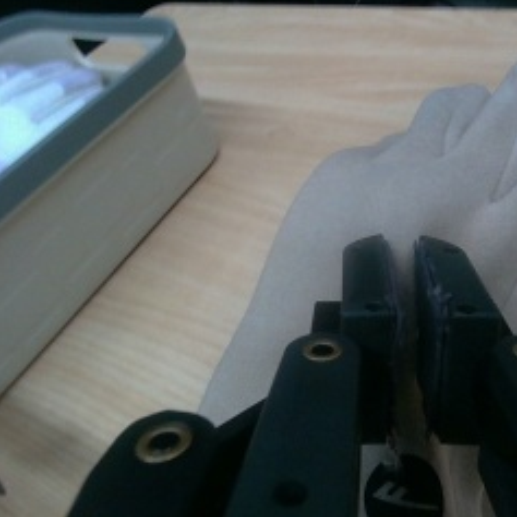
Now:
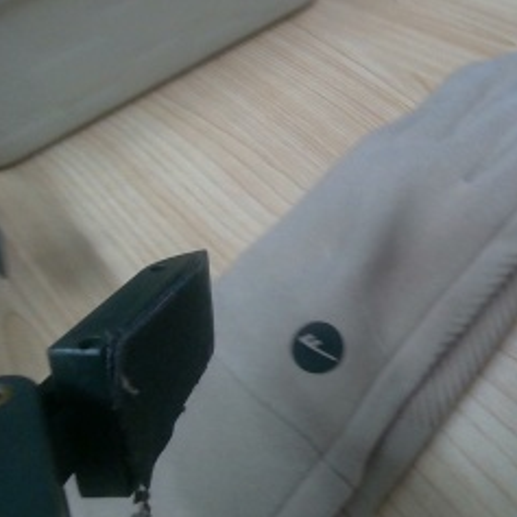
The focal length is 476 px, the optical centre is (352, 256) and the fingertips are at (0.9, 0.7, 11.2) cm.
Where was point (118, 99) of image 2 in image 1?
[65, 318]
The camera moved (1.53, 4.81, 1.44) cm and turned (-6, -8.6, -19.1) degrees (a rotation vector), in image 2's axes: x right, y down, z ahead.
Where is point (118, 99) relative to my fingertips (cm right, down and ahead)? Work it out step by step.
In image 1: (65, 318)
Lens distortion: small
Corrected for the turn = (65, 318) rotated by (6, 8.6, 19.1) degrees = (157, 187)
Shift in y = 187 - 99 = 88 px
Pixels from centre = 187 - 256 = -69 px
Depth = (focal length * move down - pixels from centre * move ahead) / shift = (476 * 4.81 - (-69) * 1.44) / 88 = (2289.56 - (-99.36)) / 88 = 2388.92 / 88 = 27.1 cm
Right of the camera: about -13.5 cm
Down from the camera: about -9.1 cm
From the fingertips = (right, down, depth) - fingertips = (-13.5, -9.1, 27.1) - (0.9, 0.7, 11.2) = (-14.4, -9.8, 15.9) cm
Between the fingers? no
